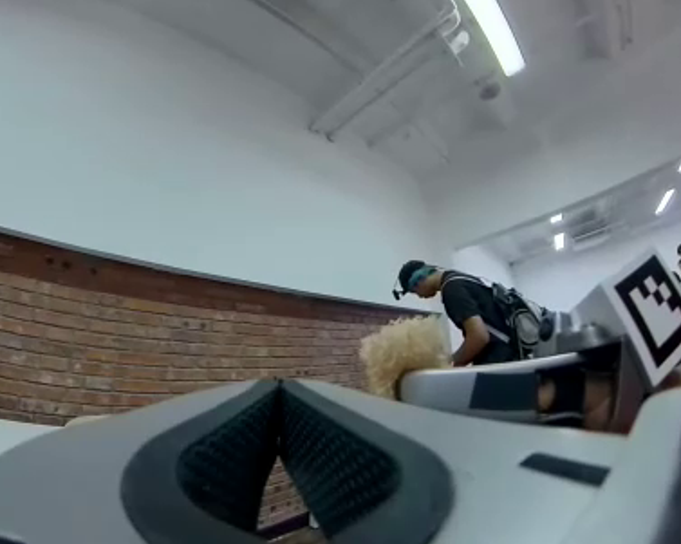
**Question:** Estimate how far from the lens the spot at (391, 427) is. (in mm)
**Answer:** 75 mm

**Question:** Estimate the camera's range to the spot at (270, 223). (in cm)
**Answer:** 153.7 cm

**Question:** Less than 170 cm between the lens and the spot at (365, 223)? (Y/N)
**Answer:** N

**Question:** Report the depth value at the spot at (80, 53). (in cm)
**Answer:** 77.1 cm

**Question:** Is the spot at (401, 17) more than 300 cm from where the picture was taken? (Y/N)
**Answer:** N

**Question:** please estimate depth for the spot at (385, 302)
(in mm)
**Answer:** 2239 mm

